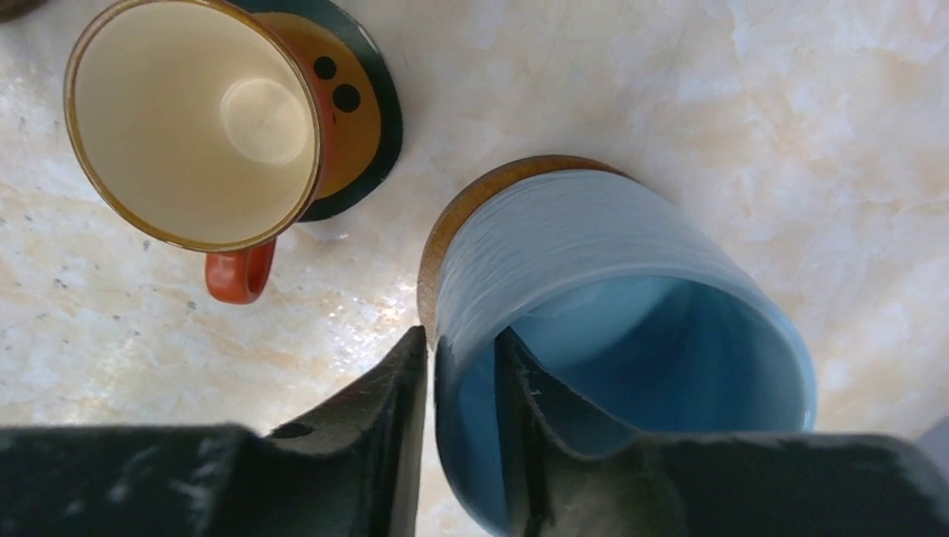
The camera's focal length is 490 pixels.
With respect to the gripper, is the orange cup at (199, 111) located on the left or on the right?
left

Is the gripper more to the left than the light-blue cup at (581, 265) is?
yes

Please estimate how far the orange cup at (199, 111) lies ahead of the gripper tips along its pointing axis. I need it in m. Digits only.
0.061

